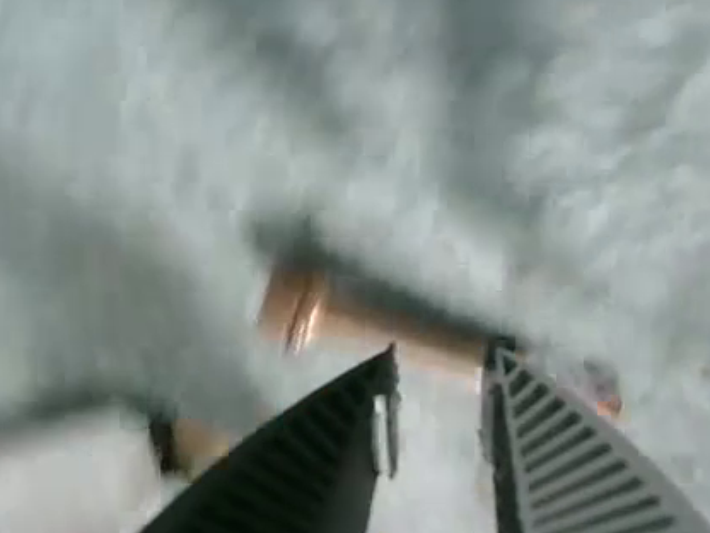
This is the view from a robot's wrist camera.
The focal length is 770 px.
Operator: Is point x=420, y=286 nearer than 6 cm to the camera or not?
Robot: no
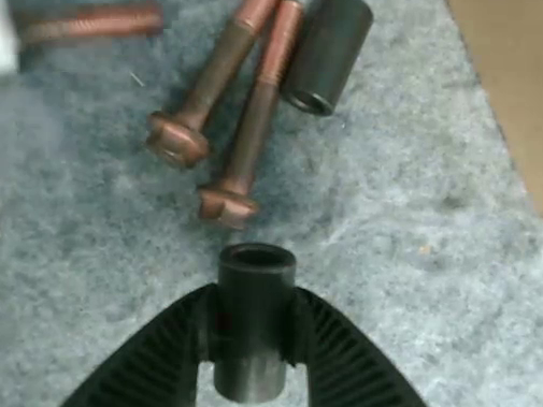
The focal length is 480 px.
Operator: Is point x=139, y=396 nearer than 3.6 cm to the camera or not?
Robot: no
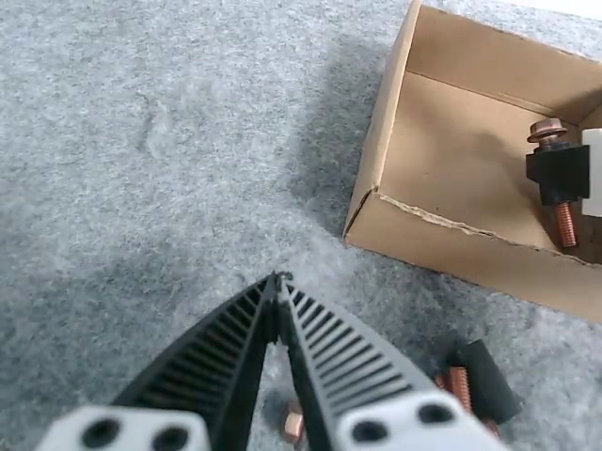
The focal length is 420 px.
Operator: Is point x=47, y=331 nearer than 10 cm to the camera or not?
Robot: no
